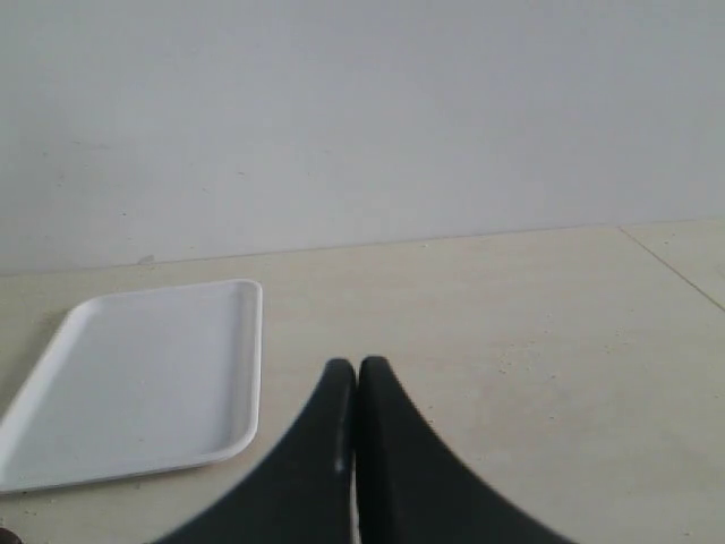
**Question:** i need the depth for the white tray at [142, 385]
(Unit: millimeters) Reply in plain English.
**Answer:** The depth is 468 millimeters.

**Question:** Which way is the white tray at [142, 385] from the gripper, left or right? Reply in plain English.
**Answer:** Pretty sure it's left.

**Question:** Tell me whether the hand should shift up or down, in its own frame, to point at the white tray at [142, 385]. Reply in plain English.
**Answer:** It's down.

